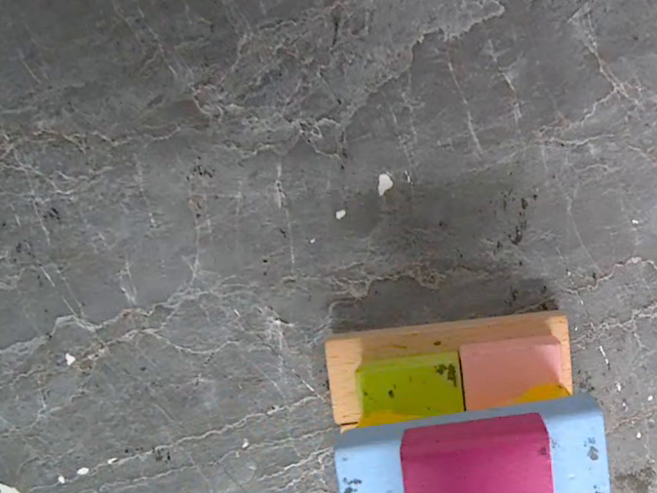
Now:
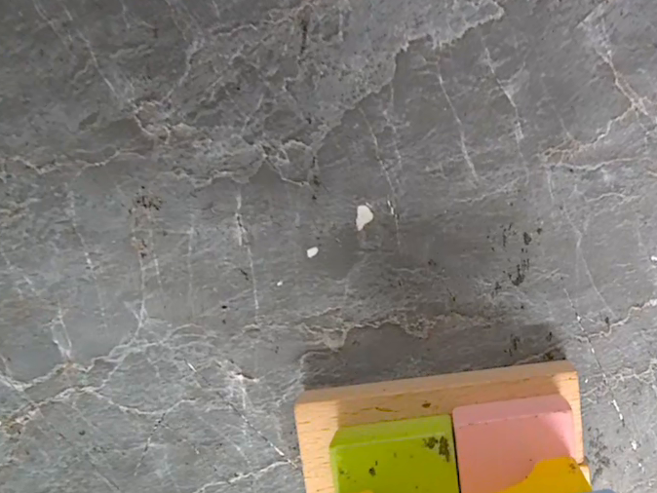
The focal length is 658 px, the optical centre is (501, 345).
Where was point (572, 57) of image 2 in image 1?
[563, 48]
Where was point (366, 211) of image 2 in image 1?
[386, 179]
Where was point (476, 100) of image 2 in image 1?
[480, 85]
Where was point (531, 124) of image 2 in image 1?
[528, 105]
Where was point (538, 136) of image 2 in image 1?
[534, 115]
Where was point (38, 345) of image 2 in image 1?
[108, 292]
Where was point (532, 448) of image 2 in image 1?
[527, 375]
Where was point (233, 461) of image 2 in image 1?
[270, 395]
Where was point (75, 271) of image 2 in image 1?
[141, 229]
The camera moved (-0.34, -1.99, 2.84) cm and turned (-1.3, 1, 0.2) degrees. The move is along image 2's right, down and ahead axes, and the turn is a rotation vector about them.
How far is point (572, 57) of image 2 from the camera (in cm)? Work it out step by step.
Match in image 1: (563, 48)
Lens distortion: small, but non-square pixels can throw off triangulation
Estimated depth: about 17.5 cm
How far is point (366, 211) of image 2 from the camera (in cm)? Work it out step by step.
Match in image 1: (386, 179)
Lens distortion: small, but non-square pixels can throw off triangulation
Estimated depth: about 17.6 cm
